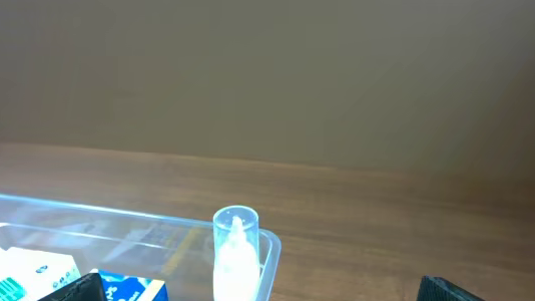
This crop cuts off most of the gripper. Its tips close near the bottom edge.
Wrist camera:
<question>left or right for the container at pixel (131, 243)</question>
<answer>Left.</answer>
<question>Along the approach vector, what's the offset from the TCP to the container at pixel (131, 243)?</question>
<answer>18.4 cm.</answer>
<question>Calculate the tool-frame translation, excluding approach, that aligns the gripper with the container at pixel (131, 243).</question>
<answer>Left by 13.6 cm, down by 12.2 cm.</answer>
